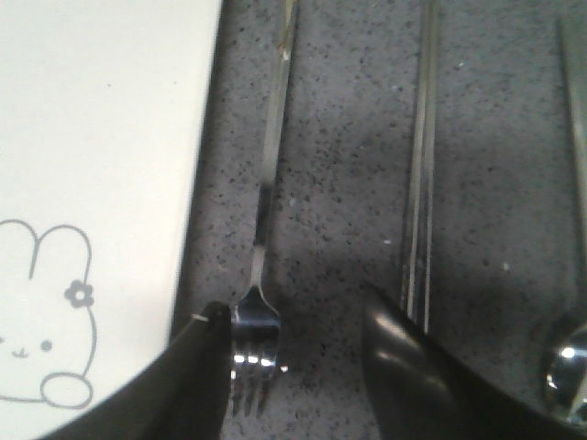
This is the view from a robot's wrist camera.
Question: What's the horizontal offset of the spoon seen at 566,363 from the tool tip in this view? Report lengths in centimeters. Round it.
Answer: Right by 12 centimeters.

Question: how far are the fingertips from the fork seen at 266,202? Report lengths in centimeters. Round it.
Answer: 9 centimeters.

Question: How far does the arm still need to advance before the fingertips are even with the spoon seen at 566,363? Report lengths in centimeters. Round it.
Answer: 6 centimeters.

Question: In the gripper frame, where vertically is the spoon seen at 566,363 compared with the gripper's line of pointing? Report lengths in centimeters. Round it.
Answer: Down by 6 centimeters.

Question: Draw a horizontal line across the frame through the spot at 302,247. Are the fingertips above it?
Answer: No.

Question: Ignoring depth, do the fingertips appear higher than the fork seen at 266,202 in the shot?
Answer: No.

